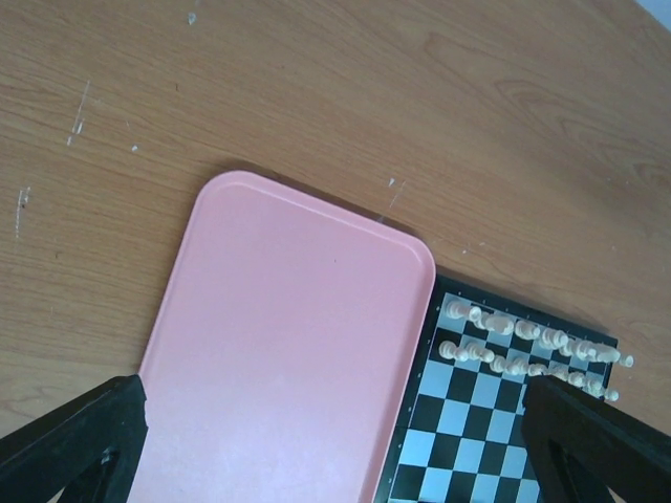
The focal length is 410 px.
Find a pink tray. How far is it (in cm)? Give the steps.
Location: (278, 356)
Edge pixels: (154, 327), (400, 396)
Span in the image = sqrt((400 - 154)**2 + (396 - 327)**2) = 255 px
Actual span ~ 21.8 cm
Distance from the camera = focal length * actual span / span in the image = 410 * 21.8 / 255 = 35.1 cm
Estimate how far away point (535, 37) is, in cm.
44.1
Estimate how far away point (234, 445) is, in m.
0.32
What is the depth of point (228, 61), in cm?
31.5
